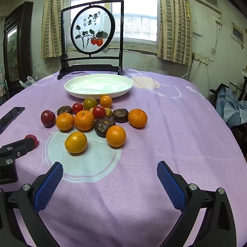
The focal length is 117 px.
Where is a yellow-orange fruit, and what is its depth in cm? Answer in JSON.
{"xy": [75, 142], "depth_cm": 18.7}
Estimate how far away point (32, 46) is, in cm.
105.2
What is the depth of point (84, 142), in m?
0.19
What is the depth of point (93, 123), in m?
0.24
